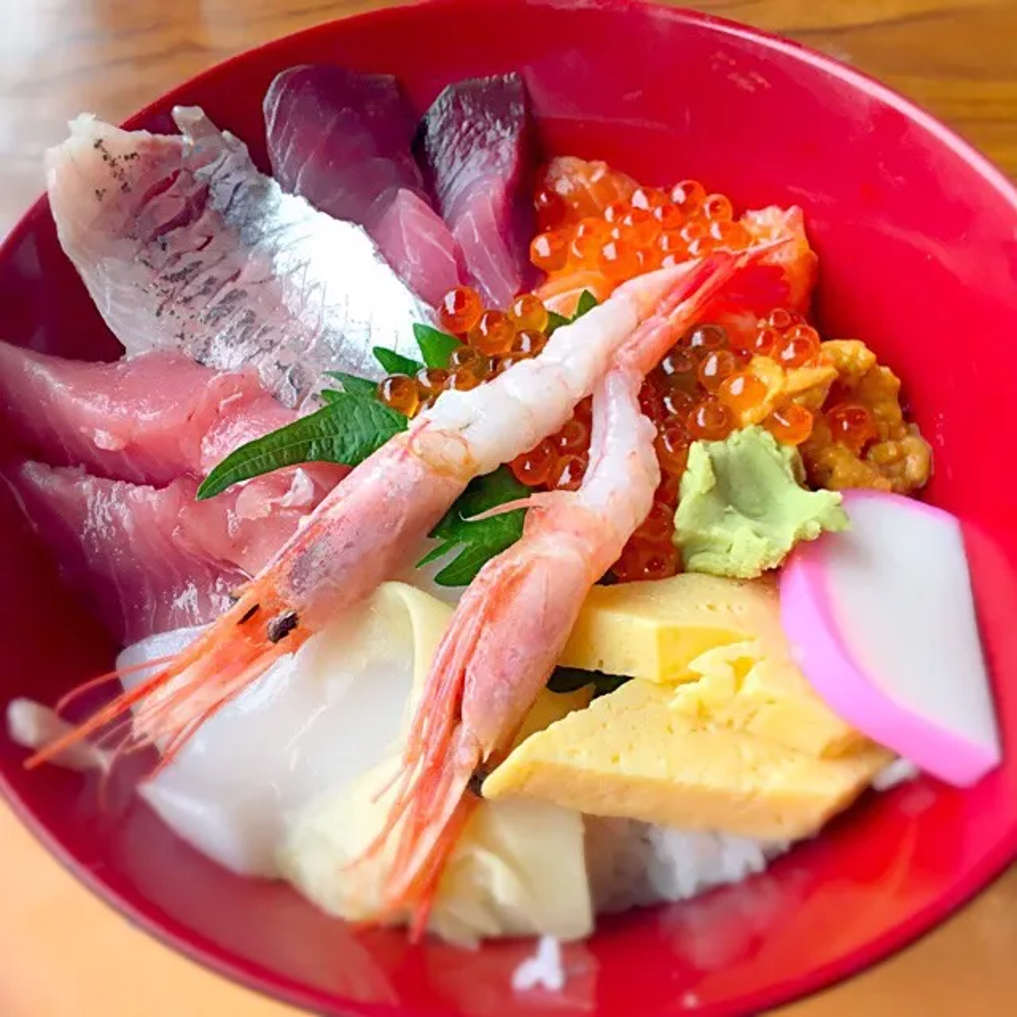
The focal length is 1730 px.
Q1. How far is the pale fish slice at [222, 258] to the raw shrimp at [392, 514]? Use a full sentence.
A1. In the real scene, the pale fish slice at [222, 258] and the raw shrimp at [392, 514] are separated by 63 millimeters, point to point.

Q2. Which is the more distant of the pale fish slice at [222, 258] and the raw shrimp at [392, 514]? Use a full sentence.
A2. Of the two, the pale fish slice at [222, 258] and the raw shrimp at [392, 514], the farther is the pale fish slice.

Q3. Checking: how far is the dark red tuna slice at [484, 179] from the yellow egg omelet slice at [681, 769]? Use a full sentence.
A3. As the crow flies, the dark red tuna slice at [484, 179] to the yellow egg omelet slice at [681, 769] is 105 millimeters.

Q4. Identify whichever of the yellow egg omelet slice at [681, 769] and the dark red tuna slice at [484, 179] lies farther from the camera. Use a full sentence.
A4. Between the yellow egg omelet slice at [681, 769] and the dark red tuna slice at [484, 179], the greater distance from the camera belongs to the dark red tuna slice.

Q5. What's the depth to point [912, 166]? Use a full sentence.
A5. The camera sees point [912, 166] at a depth of 247 millimeters.

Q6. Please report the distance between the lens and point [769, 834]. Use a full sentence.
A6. Measured from the camera, point [769, 834] is 214 millimeters away.

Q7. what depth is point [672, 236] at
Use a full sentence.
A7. Looking through the camera, point [672, 236] is about 263 millimeters away.

